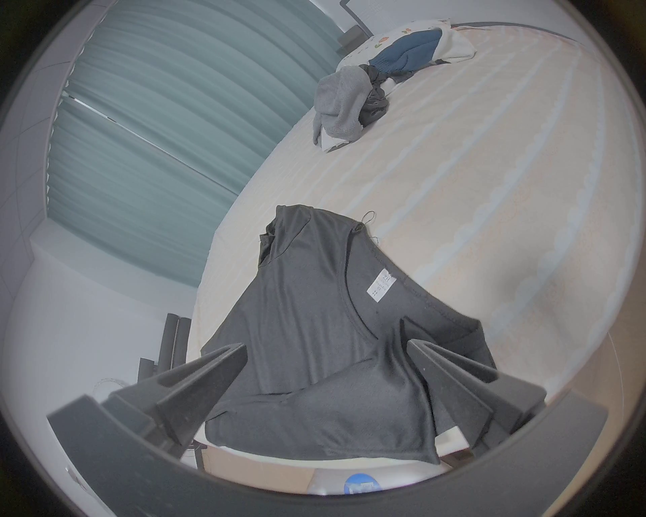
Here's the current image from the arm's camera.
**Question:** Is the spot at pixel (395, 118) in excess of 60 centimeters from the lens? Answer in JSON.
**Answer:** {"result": false}

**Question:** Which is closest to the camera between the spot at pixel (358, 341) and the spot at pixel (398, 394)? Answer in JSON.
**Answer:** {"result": "spot at pixel (398, 394)"}

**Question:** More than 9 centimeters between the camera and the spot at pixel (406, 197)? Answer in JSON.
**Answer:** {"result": true}

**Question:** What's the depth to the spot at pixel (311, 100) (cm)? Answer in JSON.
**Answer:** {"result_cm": 113.2}

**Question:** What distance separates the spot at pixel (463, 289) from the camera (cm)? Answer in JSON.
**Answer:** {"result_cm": 12.5}

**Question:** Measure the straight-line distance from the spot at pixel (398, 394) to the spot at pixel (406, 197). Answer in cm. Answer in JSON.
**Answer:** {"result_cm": 21.4}

